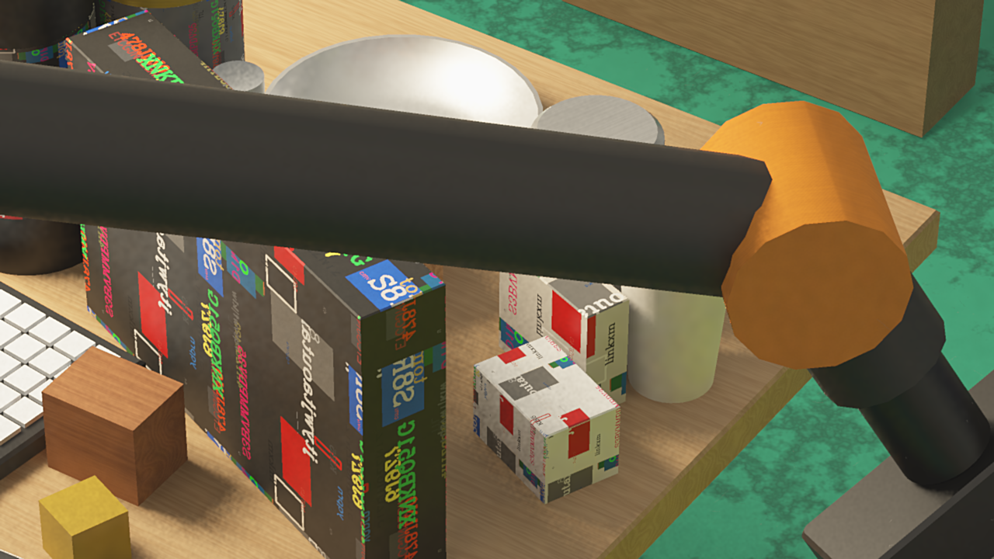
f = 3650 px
What's the depth to the cube at 85,523? Use feet.
6.1ft
Which of these two is further from the camera: the point at 922,274, the box at 284,350?
the point at 922,274
Is the block at 115,425 in excess of 3ft from the lens? (Y/N)
Y
What's the length of the vector from the box at 284,350 to the cube at 85,523? Use feet.
0.4ft
